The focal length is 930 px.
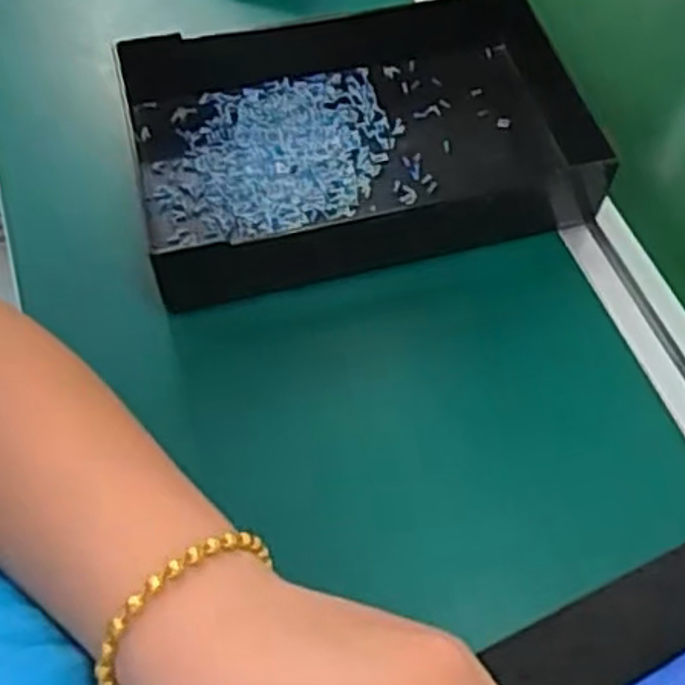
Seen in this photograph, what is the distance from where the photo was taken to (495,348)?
50.2 centimetres

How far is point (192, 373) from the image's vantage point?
0.501m

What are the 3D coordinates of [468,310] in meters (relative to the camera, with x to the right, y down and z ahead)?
(0.069, -0.019, 0.508)

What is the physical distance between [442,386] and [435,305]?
47mm

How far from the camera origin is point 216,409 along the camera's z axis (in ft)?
1.614

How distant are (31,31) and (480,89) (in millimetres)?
319

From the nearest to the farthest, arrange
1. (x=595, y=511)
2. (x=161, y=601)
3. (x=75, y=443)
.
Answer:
(x=161, y=601)
(x=75, y=443)
(x=595, y=511)

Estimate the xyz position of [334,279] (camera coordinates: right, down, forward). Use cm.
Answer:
(-0.4, -3.6, 51.2)

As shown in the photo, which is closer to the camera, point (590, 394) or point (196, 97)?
point (590, 394)

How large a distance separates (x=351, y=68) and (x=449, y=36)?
0.066 metres

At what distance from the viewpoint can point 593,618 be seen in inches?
16.40

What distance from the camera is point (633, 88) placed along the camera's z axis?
1.094 m

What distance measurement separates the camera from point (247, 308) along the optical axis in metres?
0.503

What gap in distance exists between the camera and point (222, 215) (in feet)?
1.726

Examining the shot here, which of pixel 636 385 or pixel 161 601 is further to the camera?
pixel 636 385

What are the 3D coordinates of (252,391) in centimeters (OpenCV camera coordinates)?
(-4.6, 2.4, 49.4)

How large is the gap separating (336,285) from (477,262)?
0.081 meters

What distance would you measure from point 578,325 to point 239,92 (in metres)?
0.250

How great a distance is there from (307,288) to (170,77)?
165mm

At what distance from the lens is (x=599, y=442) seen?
1.585 ft

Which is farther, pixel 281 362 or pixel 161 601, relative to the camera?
pixel 281 362

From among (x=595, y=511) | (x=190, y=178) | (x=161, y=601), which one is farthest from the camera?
(x=190, y=178)

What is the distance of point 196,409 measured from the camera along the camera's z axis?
495mm
